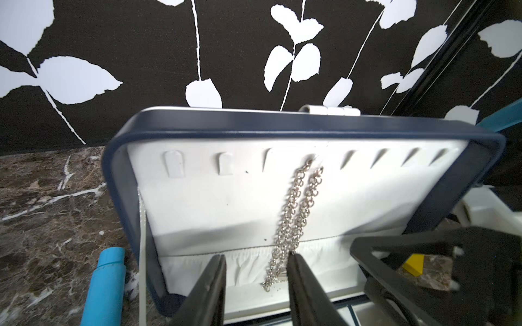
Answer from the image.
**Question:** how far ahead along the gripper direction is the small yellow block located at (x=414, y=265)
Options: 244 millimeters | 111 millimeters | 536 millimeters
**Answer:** 111 millimeters

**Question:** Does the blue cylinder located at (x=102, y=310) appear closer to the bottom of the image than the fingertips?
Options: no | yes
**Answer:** yes

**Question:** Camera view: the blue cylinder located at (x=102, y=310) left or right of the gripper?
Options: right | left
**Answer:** left

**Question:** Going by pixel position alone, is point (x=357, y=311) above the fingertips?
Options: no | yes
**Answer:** no

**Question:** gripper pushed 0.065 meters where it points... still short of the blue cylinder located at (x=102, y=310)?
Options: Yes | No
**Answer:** No

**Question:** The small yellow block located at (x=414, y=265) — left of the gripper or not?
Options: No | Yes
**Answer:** No

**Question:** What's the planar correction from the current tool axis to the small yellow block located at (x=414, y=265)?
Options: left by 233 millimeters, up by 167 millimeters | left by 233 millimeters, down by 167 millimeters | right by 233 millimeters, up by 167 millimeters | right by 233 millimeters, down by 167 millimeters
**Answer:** right by 233 millimeters, down by 167 millimeters

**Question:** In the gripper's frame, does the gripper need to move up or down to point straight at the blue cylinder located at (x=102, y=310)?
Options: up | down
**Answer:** down

